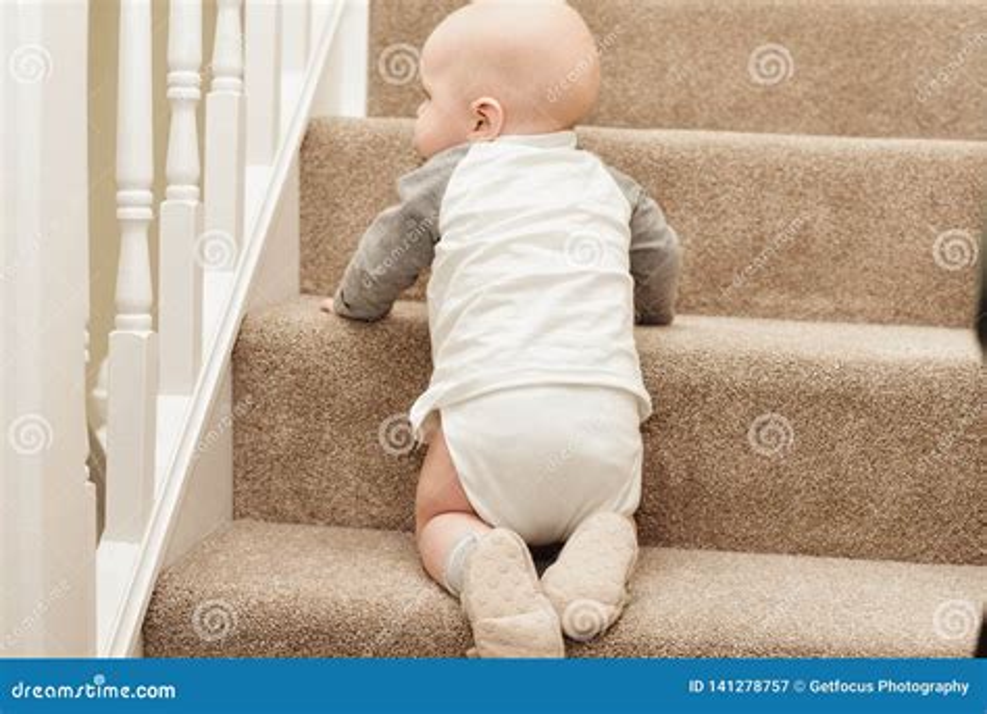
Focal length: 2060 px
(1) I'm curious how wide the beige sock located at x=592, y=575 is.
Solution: 6 cm
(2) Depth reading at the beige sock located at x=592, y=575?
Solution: 165 cm
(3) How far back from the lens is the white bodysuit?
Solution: 174 cm
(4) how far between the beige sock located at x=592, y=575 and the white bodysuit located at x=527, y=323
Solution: 23 cm
